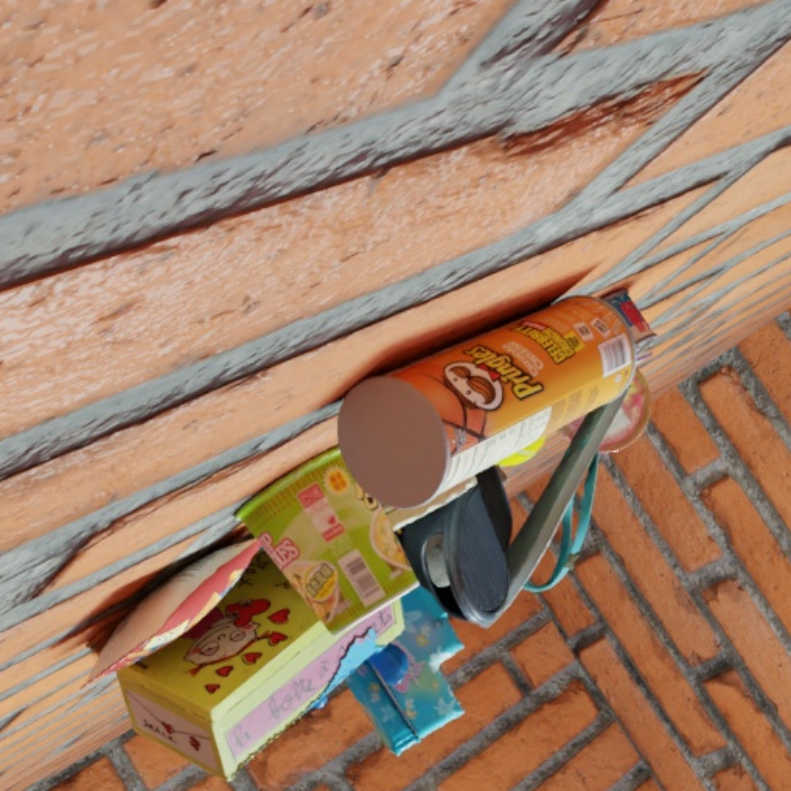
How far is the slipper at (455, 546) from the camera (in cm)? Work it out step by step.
Edge pixels: (488, 468), (487, 625)
Real size across the line of sight ≈ 13.9 cm
Apparent size = √((488 - 487)² + (625 - 468)²) = 157 px
Focal length ≈ 1430 px
Depth = focal length × real size / apparent size = 1430 × 13.9 / 157 = 126.6 cm
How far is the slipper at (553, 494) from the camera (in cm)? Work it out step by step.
Edge pixels: (619, 398), (496, 612)
Real size across the line of sight ≈ 22.6 cm
Apparent size = √((619 - 496)² + (612 - 398)²) = 247 px
Depth = focal length × real size / apparent size = 1430 × 22.6 / 247 = 130.8 cm
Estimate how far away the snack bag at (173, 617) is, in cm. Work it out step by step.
Edge pixels: (89, 675), (259, 543)
Real size across the line of sight ≈ 16.2 cm
Apparent size = √((259 - 89)² + (675 - 543)²) = 215 px
Depth = focal length × real size / apparent size = 1430 × 16.2 / 215 = 107.7 cm
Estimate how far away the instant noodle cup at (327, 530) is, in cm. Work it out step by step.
Edge pixels: (284, 476), (381, 605)
Real size across the line of sight ≈ 11.1 cm
Apparent size = √((381 - 284)² + (605 - 476)²) = 161 px
Depth = focal length × real size / apparent size = 1430 × 11.1 / 161 = 98.6 cm
